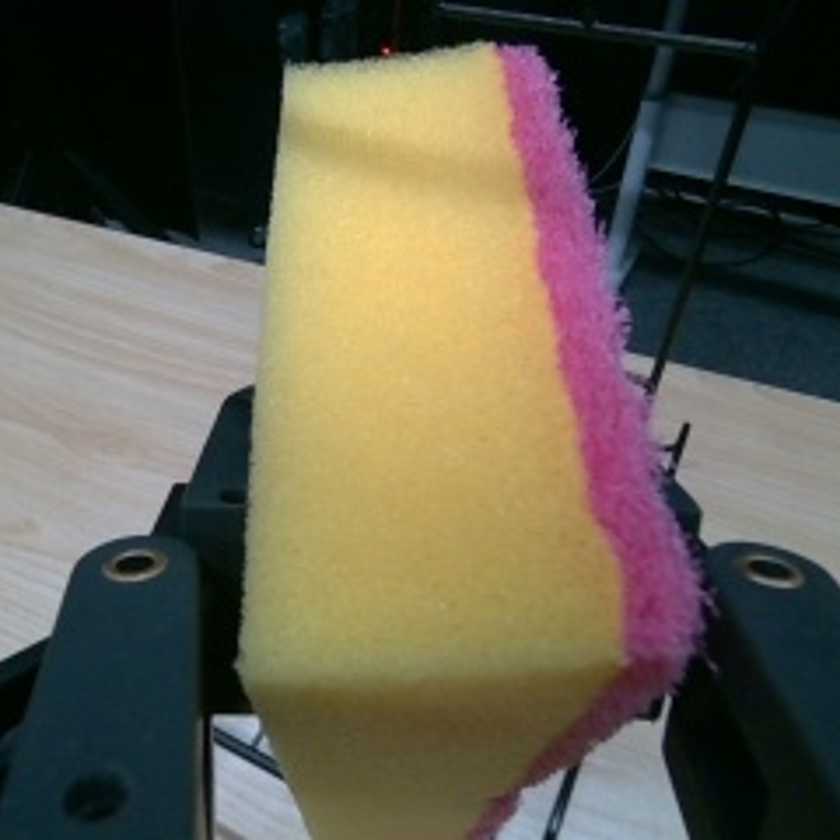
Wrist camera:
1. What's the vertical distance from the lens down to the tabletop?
26.3 centimetres
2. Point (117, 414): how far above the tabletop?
0.0 centimetres
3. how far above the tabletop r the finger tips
18.2 centimetres
